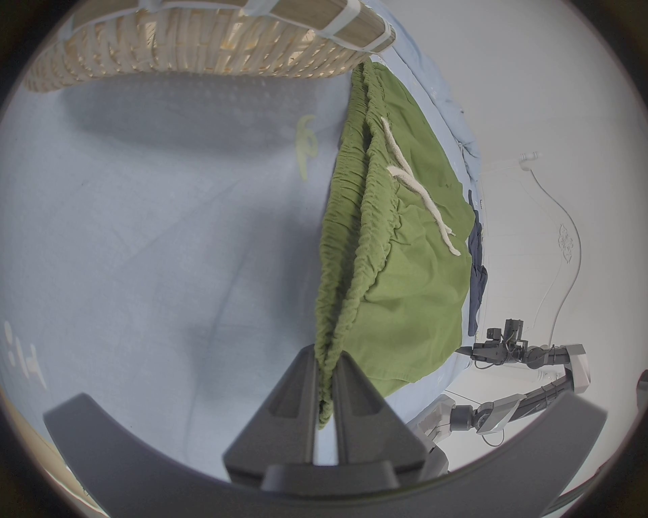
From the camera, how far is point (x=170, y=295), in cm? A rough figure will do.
around 7 cm

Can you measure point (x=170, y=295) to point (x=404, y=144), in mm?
around 228 mm

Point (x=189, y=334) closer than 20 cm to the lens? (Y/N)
Y

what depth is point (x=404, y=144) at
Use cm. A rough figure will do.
around 15 cm

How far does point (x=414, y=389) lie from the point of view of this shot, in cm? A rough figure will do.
around 23 cm

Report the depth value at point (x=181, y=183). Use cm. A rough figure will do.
around 7 cm

